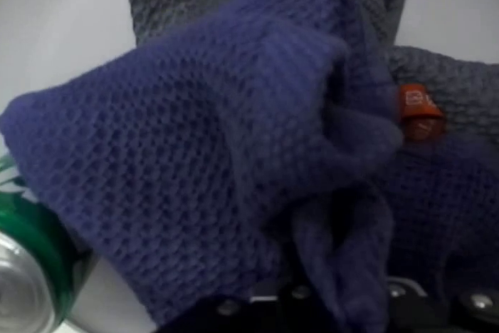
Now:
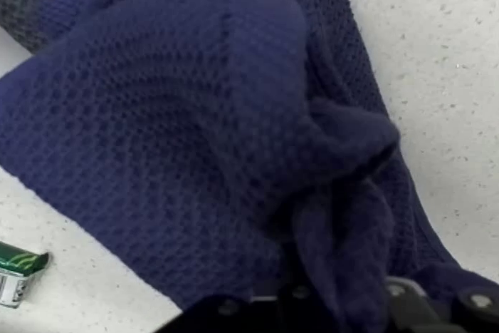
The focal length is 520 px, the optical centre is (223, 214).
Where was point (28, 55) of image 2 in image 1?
hidden
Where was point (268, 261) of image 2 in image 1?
moved
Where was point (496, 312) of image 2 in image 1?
on the gripper
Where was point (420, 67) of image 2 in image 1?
out of view
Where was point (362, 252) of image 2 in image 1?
on the gripper
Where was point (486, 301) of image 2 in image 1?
on the gripper
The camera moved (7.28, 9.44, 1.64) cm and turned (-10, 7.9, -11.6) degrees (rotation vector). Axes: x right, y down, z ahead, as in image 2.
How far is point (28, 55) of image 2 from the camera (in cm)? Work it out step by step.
Same point in image 1: hidden, so can't triangulate
Depth by eye ~ 28.3 cm
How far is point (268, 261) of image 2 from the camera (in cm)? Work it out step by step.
Same point in image 1: it moved, so can't triangulate
Depth by eye ~ 14.1 cm
